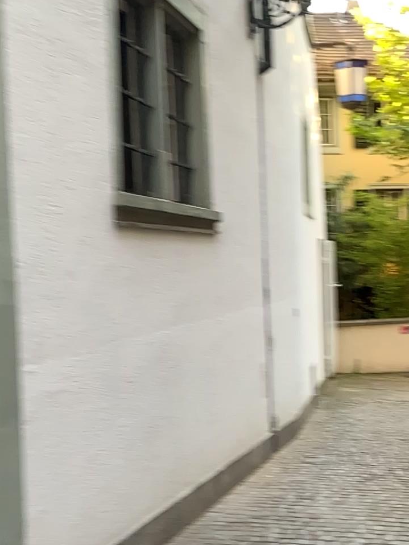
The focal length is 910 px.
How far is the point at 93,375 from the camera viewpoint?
14.0 ft

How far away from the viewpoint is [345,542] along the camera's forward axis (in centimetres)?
477

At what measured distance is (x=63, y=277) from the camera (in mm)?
3996

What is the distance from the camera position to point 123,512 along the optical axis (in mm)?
4567

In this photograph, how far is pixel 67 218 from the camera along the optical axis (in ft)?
13.3

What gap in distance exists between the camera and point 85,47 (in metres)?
4.31
